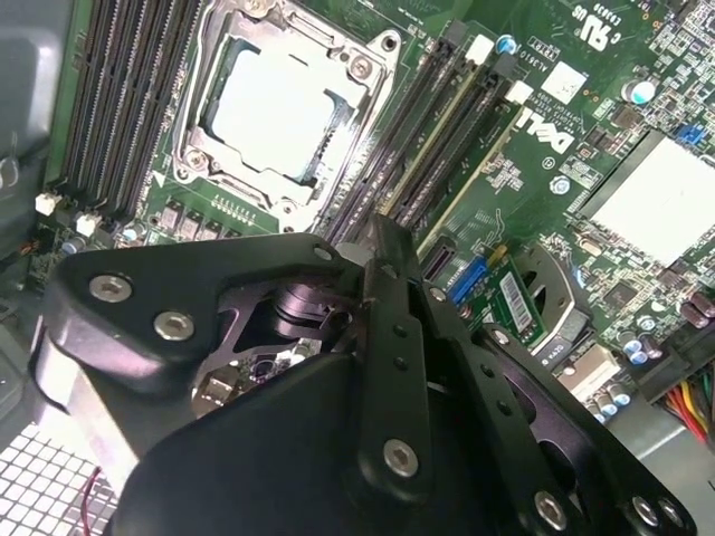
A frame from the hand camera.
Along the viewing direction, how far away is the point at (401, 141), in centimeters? 18.7
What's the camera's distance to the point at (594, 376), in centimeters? 22.0
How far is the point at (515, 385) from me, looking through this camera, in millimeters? 114
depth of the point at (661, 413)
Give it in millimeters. 223
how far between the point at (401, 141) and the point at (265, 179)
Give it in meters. 0.062
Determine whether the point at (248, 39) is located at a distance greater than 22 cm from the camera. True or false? False
